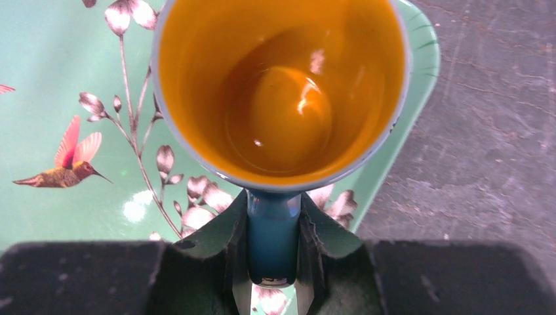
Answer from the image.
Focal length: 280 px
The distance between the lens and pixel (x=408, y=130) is twenty centimetres.
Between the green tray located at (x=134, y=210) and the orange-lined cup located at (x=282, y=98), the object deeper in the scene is the green tray.
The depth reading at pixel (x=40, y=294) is three centimetres.
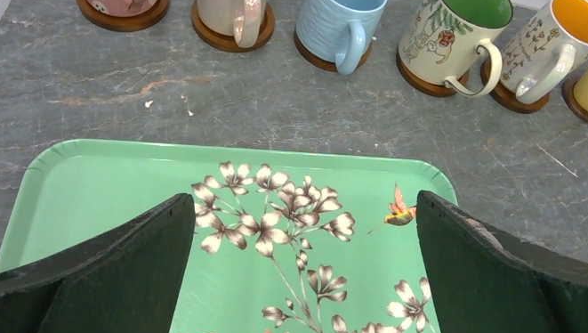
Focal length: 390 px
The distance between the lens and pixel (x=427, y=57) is forty-nine centimetres.
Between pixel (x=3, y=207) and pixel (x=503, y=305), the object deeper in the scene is pixel (x=3, y=207).
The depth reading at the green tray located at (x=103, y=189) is thirty-nine centimetres.
